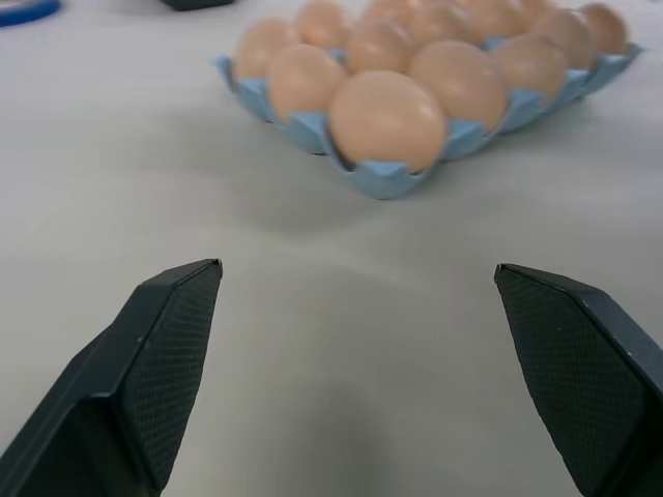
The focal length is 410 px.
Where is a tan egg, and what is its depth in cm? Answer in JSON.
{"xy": [380, 46], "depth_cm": 17.1}
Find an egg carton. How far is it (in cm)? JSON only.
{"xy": [380, 180], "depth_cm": 16.1}
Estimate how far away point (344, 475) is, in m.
0.094
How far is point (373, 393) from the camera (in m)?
0.107
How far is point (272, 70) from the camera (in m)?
0.161
